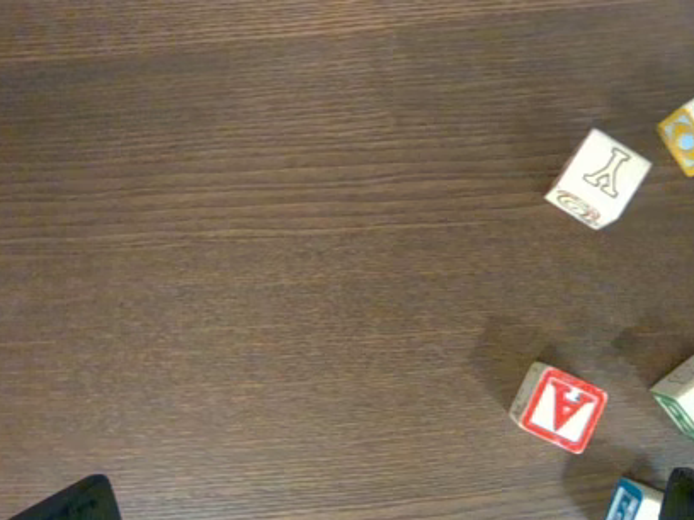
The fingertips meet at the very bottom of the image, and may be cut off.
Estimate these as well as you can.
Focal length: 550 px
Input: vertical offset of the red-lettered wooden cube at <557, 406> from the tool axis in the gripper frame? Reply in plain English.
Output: For the arm to point straight at the red-lettered wooden cube at <557, 406>, its up/down shift in the gripper frame is 7.3 centimetres down.
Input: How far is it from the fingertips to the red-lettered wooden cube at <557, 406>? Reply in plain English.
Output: From the end effector fingertips to the red-lettered wooden cube at <557, 406> it is 16.3 centimetres.
